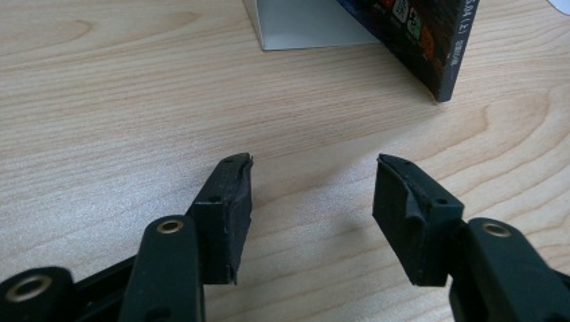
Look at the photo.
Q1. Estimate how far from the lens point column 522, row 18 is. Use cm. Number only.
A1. 21.3

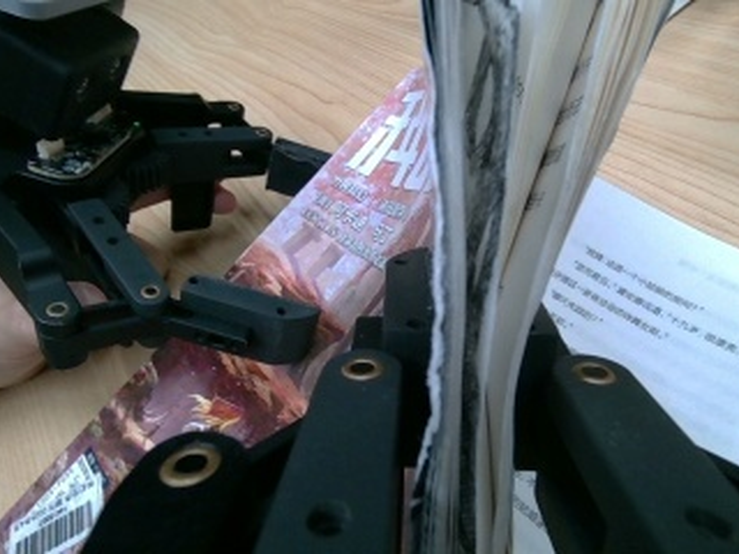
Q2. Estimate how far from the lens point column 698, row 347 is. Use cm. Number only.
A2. 15.2

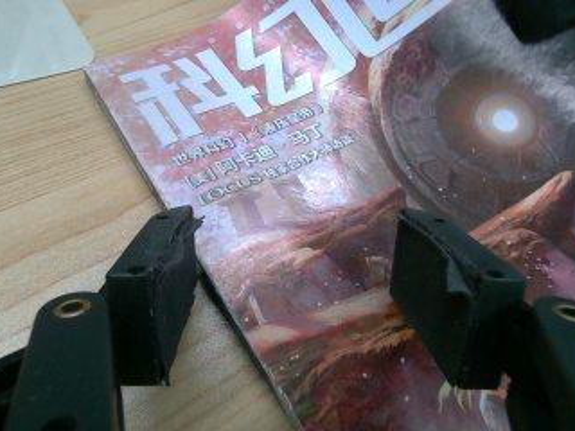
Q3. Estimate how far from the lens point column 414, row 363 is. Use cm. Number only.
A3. 9.4

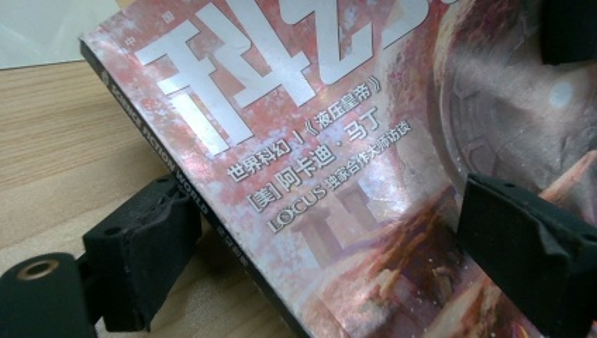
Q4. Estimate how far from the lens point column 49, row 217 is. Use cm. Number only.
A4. 9.4

